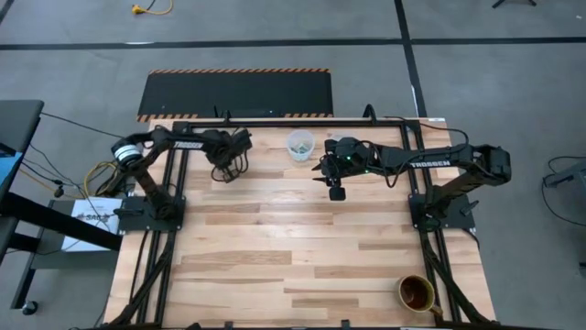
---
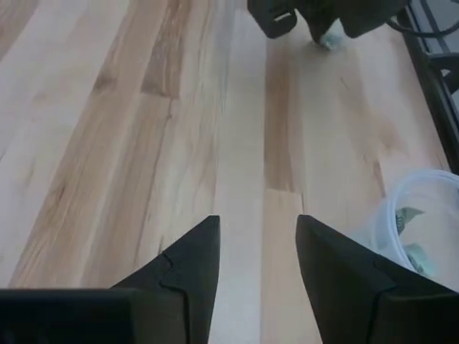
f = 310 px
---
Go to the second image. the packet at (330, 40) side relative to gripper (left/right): right
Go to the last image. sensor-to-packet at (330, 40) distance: 42.3 cm
